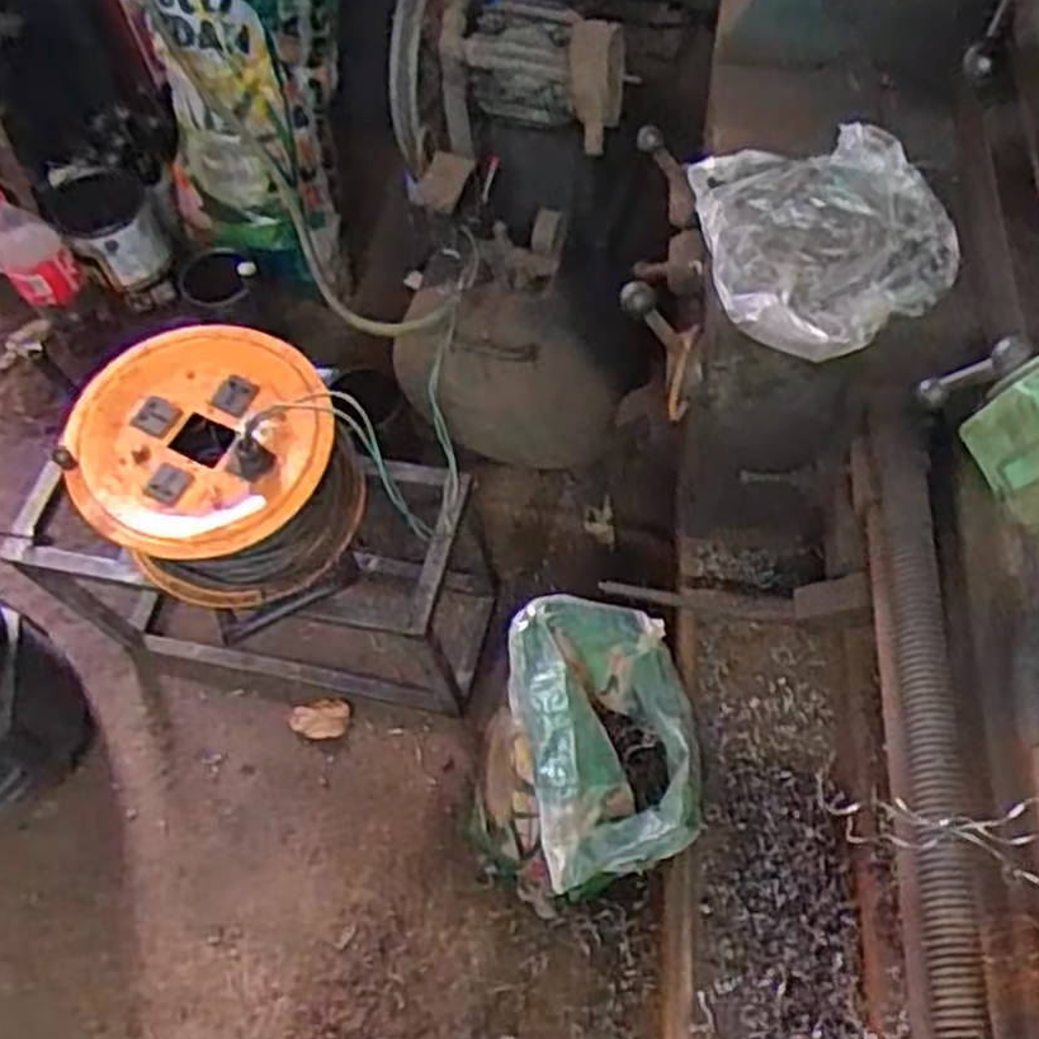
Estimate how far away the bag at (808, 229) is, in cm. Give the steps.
Edges: (711, 278), (952, 222)
Real size ~ 21.0 cm
Size in the image = sqrt((952 - 711)**2 + (278 - 222)**2) = 247 px
Focal length ~ 1010 px
Distance = focal length * real size / size in the image = 1010 * 21.0 / 247 = 85.9 cm
